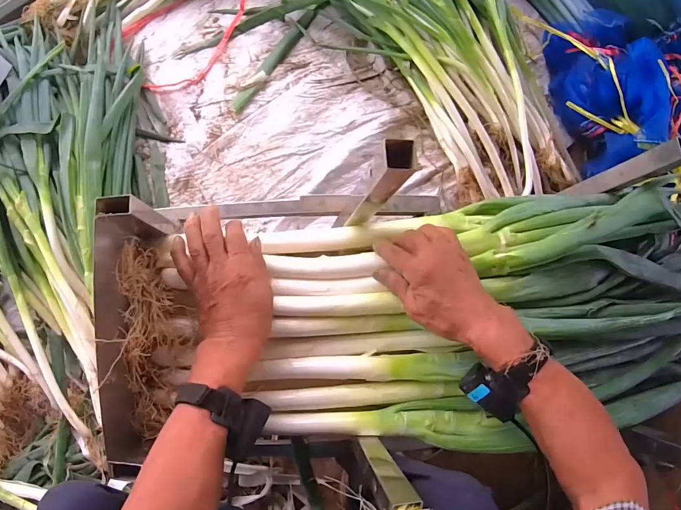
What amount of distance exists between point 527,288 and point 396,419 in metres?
0.22

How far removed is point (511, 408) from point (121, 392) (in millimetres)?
410

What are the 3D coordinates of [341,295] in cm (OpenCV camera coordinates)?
(0.1, 4.4, 43.1)

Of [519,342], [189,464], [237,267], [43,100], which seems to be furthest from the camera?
[43,100]

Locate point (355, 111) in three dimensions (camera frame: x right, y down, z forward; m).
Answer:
(0.037, -0.289, 0.761)

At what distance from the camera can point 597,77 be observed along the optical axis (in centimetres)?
72.8

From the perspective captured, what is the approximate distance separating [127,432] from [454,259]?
40.2 cm

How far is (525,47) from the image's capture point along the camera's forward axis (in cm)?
85.2

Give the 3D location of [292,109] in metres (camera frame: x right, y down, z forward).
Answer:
(-0.088, -0.295, 0.755)

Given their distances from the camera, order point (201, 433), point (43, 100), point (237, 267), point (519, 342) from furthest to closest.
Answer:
point (43, 100) > point (237, 267) > point (519, 342) > point (201, 433)

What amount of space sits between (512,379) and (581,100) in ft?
2.52

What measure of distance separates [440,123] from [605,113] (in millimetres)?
443

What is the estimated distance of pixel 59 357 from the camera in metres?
0.58

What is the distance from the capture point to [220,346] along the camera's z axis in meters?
0.37

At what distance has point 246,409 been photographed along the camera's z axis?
37.6 centimetres

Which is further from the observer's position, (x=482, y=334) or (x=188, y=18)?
(x=188, y=18)

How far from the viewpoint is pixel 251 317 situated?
1.317 feet

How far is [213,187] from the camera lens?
71.0 centimetres

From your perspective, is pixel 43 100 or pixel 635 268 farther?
pixel 43 100

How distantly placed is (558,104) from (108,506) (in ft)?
3.75

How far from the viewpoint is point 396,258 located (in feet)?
1.38

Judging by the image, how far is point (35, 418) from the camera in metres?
0.59
